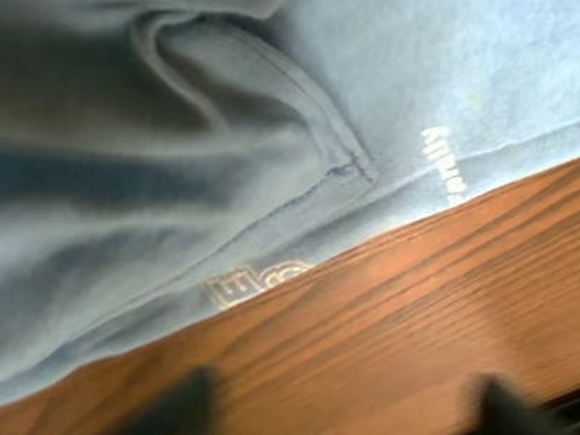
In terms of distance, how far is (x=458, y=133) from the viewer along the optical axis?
13.6 centimetres

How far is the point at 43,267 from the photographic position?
0.15 m

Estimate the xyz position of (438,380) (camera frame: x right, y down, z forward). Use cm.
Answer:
(8.1, 8.9, 24.1)

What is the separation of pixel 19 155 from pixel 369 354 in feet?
0.53

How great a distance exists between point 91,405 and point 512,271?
191 mm

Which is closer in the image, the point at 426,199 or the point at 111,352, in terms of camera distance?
the point at 426,199

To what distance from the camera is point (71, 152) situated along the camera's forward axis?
128 mm

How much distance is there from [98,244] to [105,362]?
69 millimetres

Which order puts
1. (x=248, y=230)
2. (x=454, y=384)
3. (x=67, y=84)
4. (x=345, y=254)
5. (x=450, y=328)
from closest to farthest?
(x=67, y=84) → (x=248, y=230) → (x=345, y=254) → (x=450, y=328) → (x=454, y=384)

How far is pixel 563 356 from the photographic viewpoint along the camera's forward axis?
248 mm

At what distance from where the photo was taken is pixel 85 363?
18.6 centimetres

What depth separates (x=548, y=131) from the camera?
0.454 ft

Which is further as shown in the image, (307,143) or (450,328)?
(450,328)

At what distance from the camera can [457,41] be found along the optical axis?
0.12 m

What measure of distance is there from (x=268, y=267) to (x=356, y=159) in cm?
4.8

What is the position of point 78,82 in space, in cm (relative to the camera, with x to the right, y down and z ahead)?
(-4.9, -3.2, 11.6)

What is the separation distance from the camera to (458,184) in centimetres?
14.8

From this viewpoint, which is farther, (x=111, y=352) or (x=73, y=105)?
(x=111, y=352)

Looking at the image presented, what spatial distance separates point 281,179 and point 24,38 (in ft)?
0.23

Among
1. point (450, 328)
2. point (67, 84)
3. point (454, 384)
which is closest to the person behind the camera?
point (67, 84)

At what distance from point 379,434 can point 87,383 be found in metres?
0.17

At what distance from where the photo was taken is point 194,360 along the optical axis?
0.20 m

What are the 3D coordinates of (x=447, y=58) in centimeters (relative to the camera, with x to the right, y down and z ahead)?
(4.3, -4.3, 12.2)
